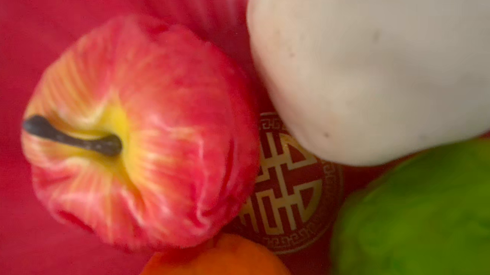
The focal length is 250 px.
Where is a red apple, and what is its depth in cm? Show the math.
Pixel: (141, 144)
Endpoints: (97, 235), (194, 34)
Apparent span = √((194 − 97)² + (235 − 34)²) = 223 px
Physical span ≈ 5.4 cm
Distance from the camera = focal length × physical span ÷ apparent span = 250 × 5.4 ÷ 223 = 6.1 cm
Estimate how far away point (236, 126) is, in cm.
6.2
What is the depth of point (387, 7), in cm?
4.8
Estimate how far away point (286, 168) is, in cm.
11.3
